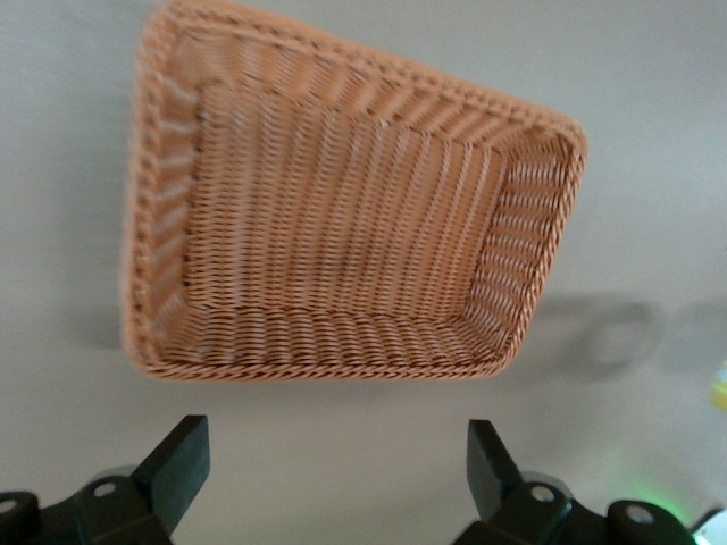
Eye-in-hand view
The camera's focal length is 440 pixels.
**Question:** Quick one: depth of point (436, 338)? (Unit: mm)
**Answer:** Roughly 431 mm.

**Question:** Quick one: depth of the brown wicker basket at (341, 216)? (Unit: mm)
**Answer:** Roughly 371 mm.

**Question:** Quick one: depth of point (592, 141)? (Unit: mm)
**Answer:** Roughly 451 mm.

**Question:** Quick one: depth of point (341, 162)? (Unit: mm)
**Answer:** Roughly 354 mm.

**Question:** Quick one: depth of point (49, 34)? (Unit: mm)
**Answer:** Roughly 261 mm.

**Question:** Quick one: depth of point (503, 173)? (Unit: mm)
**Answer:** Roughly 413 mm.

